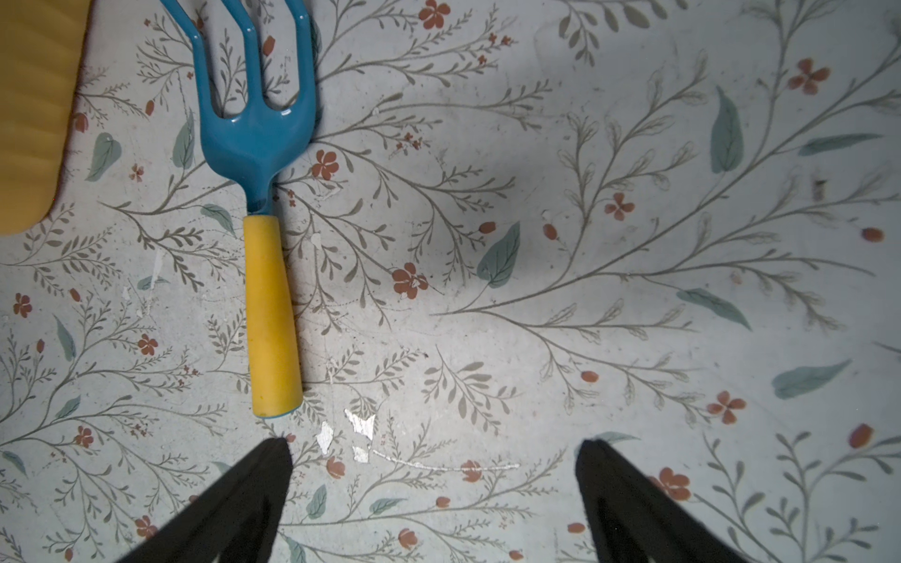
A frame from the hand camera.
Alignment to the hand fork, two components please: lateral and vertical. Measure in meters.

0.106 left, 0.071 up

So how far away from us is the hand fork in this picture? Measure in meters. Just the number.

0.177

